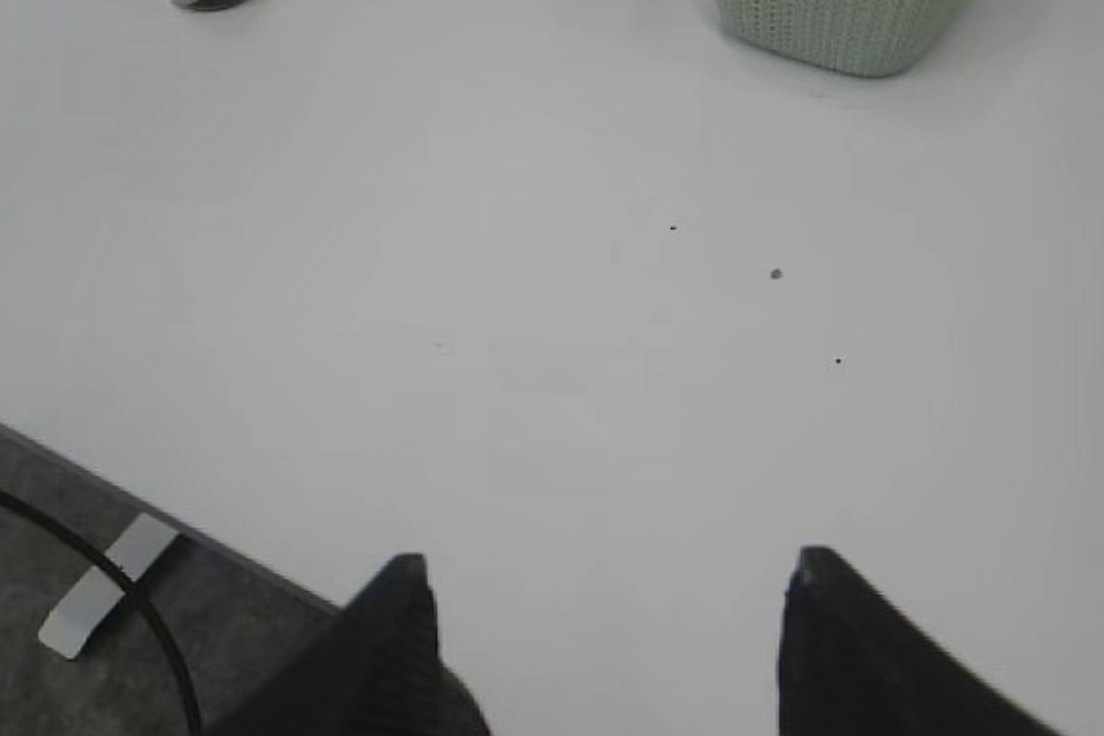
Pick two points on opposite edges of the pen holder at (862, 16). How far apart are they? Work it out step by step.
Actual size ≈ 12.8 cm
Edge pixels: (722, 17), (954, 17)
Apparent size = 954 - 722 = 232 px
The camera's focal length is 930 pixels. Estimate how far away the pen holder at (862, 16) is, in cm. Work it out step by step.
Distance = focal length × actual size / apparent size = 930 × 12.8 / 232 = 51.3 cm
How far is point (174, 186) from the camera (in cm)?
50.1
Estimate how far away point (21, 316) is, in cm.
44.8
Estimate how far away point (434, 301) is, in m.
0.448
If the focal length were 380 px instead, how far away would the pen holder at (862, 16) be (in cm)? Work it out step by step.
Distance = focal length × actual size / apparent size = 380 × 12.8 / 232 = 21.0 cm
